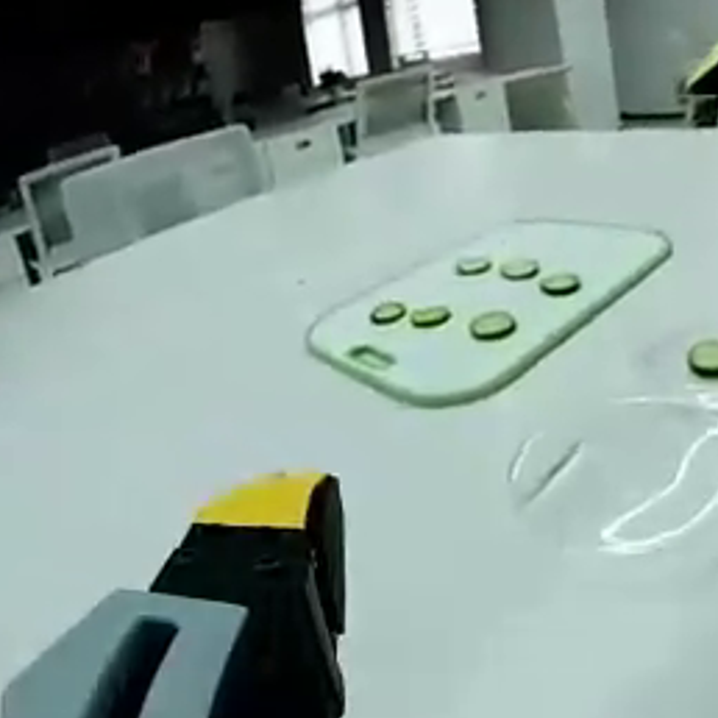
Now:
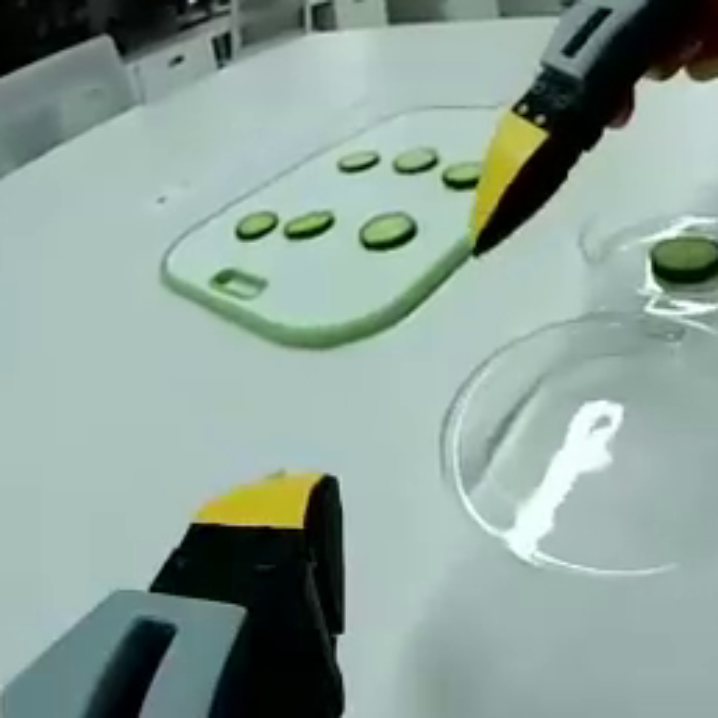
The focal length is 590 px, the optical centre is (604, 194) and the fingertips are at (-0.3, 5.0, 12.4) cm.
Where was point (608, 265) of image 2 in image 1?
[657, 361]
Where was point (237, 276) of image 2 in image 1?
[371, 352]
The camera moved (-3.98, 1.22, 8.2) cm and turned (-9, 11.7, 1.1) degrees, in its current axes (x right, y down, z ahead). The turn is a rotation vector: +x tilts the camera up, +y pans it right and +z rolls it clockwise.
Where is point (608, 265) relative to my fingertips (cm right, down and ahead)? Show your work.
Match in image 1: (657, 361)
Lens distortion: small
Without the rotation = (657, 361) rotated by (9, -11.7, -1.1) degrees = (538, 264)
Disparity in x = 538 - 608 = -70 px
Pixels from centre = 538 - 604 = -66 px
Depth = (focal length × move right - pixels from centre × move ahead) / disparity = (590 × (-3.98) - (-66) × 8.2) / (-70) = (-2348.2 - (-541.2)) / (-70) = -1807 / (-70) = 25.8 cm
Right of the camera = (x - centre x) × depth / focal length = (608 - 604) × 25.8 / 590 = 0.2 cm
Down from the camera = (y - centre y) × depth / focal length = (265 - 194) × 25.8 / 590 = 3.1 cm
Offset = (right, down, depth) - fingertips = (0.2, 3.1, 25.8) - (-0.3, 5.0, 12.4) = (0.5, -1.9, 13.4) cm
Between the fingers? no
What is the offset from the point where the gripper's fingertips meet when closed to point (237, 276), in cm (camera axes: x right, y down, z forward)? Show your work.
Match in image 1: (371, 352)
Lens distortion: too large to triangulate
Depth by eye ≈ 26.5 cm
Right of the camera ≈ -19.3 cm
Down from the camera ≈ 4.4 cm
Offset = (right, down, depth) - fingertips = (-19.3, 4.4, 26.5) - (-0.3, 5.0, 12.4) = (-19.0, -0.6, 14.1) cm
Between the fingers? no
